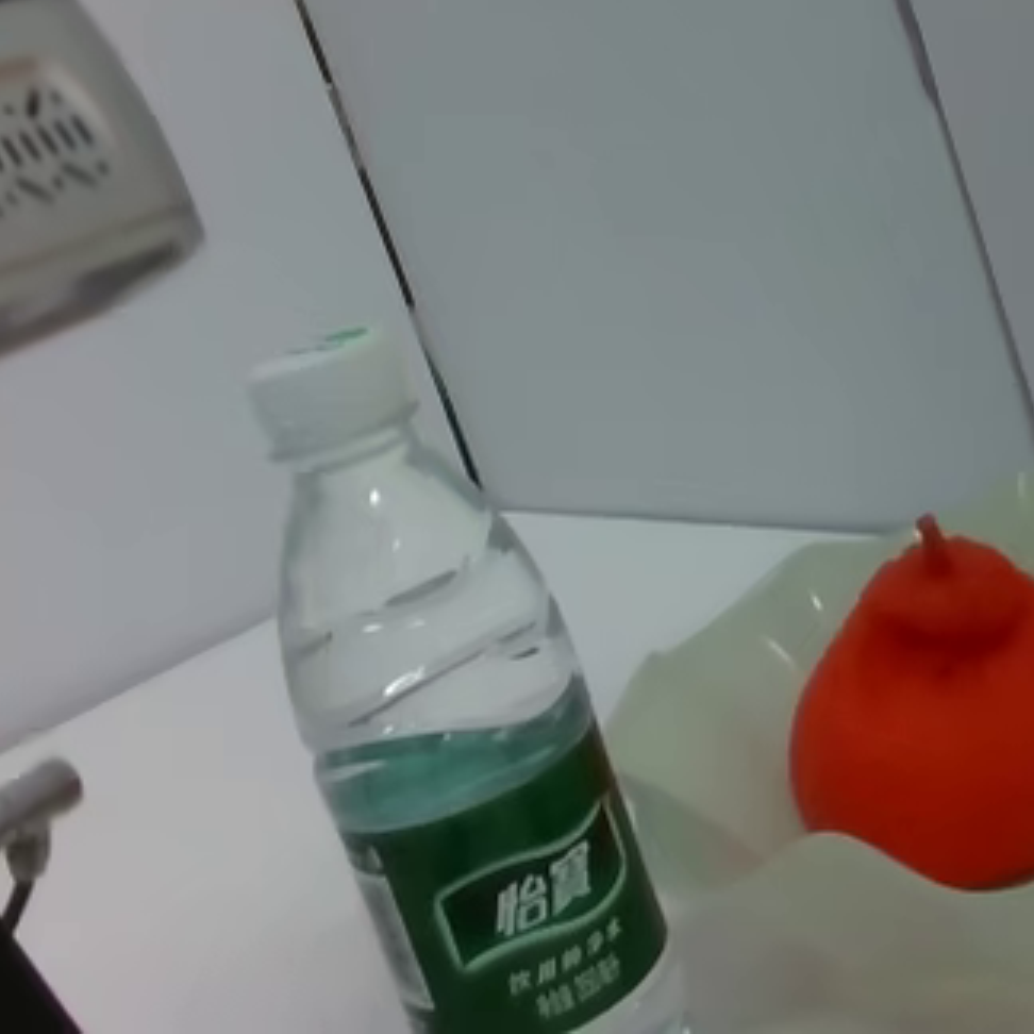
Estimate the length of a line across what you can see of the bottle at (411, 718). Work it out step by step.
Real span ≈ 5.9 cm
Opposite edges: (308, 754), (580, 661)
Span in pixels = √((580 − 308)² + (754 − 661)²) = 287 px
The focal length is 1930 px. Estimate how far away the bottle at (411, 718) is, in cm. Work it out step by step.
Distance from the camera = focal length × real span ÷ span in pixels = 1930 × 5.9 ÷ 287 = 39.7 cm
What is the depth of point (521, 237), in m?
0.87
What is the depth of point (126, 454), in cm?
88.6
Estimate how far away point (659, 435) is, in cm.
84.7
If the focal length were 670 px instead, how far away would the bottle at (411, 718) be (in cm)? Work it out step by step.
Distance from the camera = focal length × real span ÷ span in pixels = 670 × 5.9 ÷ 287 = 13.8 cm
